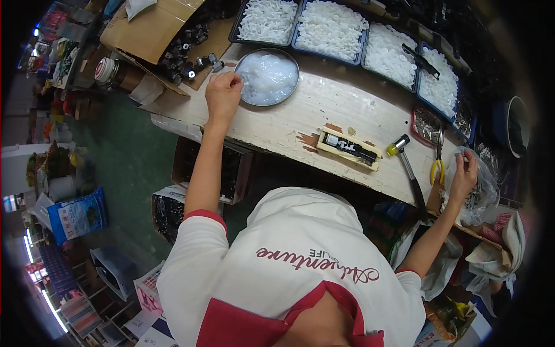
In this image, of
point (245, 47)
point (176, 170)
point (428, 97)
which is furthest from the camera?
point (176, 170)

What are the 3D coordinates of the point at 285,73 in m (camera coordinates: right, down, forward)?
(0.028, -0.198, 0.336)

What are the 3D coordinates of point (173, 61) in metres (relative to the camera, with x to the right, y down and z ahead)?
(-0.261, -0.282, 0.357)

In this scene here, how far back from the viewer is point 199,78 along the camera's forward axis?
0.383 metres

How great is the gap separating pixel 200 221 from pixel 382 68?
1.467ft

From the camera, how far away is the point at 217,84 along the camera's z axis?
0.266 m

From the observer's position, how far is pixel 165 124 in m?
0.413

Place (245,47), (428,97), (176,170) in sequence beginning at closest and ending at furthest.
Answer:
(428,97) → (245,47) → (176,170)

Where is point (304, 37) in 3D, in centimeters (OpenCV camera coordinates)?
(6.7, -26.8, 29.1)

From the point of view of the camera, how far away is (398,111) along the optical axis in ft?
1.073

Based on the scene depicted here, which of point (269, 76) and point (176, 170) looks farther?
point (176, 170)

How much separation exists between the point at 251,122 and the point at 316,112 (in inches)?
5.59

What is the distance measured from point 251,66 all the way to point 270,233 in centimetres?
33.3

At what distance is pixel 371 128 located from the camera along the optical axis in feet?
1.120

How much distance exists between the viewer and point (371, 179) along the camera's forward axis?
0.349m

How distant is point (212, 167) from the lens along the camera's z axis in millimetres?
310

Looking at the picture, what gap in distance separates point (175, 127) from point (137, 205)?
135.6 centimetres

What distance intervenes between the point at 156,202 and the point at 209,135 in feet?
2.578

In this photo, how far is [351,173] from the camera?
355 mm

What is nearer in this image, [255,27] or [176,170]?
[255,27]

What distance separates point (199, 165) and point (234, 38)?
0.295 meters

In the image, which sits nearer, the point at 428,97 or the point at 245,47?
the point at 428,97

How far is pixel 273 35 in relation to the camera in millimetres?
319
